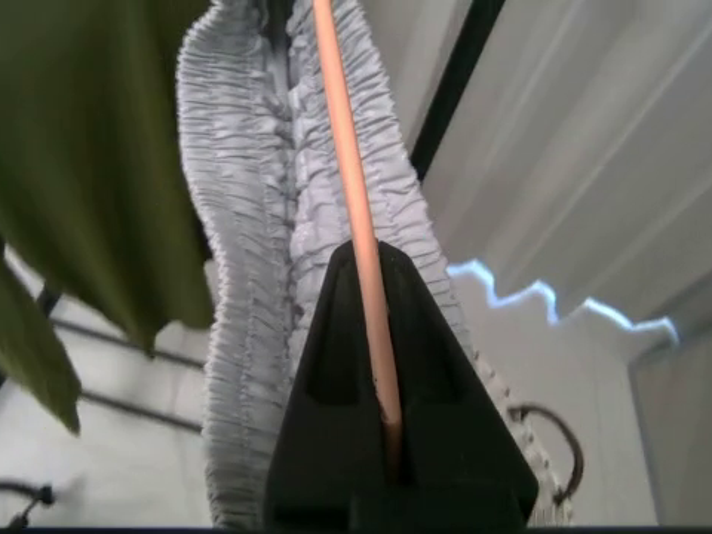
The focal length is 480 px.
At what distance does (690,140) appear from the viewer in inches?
38.70

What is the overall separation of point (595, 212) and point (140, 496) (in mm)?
1218

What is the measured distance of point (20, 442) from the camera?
0.971 metres

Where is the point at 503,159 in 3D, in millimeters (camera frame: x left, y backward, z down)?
(-339, -1123, -248)

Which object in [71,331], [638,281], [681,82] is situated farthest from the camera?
[638,281]

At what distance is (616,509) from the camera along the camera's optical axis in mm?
1227

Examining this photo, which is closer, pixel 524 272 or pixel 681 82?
pixel 681 82

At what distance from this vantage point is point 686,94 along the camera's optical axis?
90.9cm

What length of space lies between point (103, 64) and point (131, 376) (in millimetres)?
894

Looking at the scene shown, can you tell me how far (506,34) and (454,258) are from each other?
697 millimetres

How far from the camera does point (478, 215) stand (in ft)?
4.226

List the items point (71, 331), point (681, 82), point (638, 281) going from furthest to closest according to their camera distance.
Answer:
point (638, 281)
point (71, 331)
point (681, 82)

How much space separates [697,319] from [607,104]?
2.483 ft

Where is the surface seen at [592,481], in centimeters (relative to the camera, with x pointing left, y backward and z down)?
(-60.8, -125.4, 55.2)

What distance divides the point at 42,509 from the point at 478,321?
1175mm

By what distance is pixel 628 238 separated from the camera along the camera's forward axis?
123.1 cm

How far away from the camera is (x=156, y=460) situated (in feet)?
3.327

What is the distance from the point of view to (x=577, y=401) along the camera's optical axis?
138.0 centimetres

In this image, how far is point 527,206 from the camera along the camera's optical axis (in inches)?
48.42

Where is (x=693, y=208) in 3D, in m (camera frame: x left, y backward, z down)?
(-0.765, -1.119, -0.133)

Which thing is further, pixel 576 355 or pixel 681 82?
pixel 576 355

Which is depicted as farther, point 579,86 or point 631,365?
point 631,365

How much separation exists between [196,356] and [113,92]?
864 millimetres
